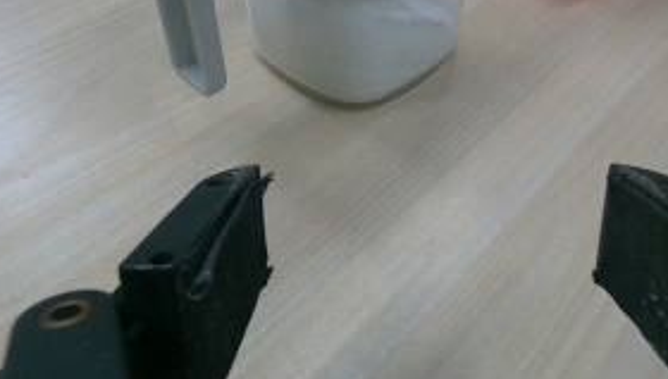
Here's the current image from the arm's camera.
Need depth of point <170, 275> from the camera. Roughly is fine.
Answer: approx. 7cm
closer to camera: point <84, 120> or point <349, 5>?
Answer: point <349, 5>
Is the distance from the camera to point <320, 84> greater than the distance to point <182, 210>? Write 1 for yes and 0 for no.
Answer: 1
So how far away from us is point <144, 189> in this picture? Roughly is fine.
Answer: approx. 18cm
